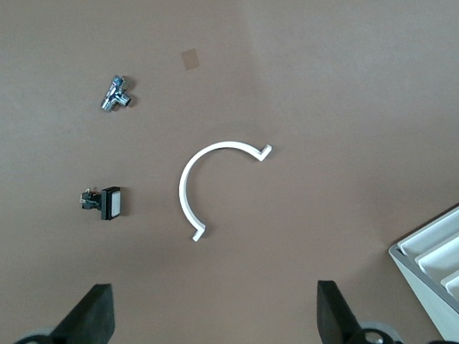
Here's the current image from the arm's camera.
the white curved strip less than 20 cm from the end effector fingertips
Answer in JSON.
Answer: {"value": false}
